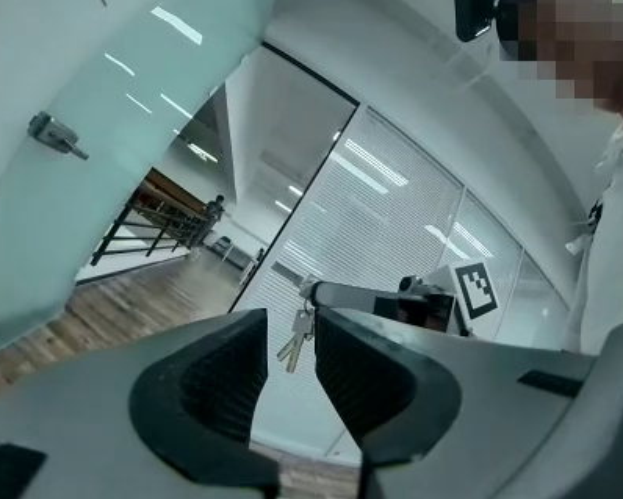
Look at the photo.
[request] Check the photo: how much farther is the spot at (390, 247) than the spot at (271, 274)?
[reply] About 0.24 m
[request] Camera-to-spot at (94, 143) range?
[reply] About 0.56 m
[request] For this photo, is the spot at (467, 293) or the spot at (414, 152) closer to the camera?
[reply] The spot at (467, 293)
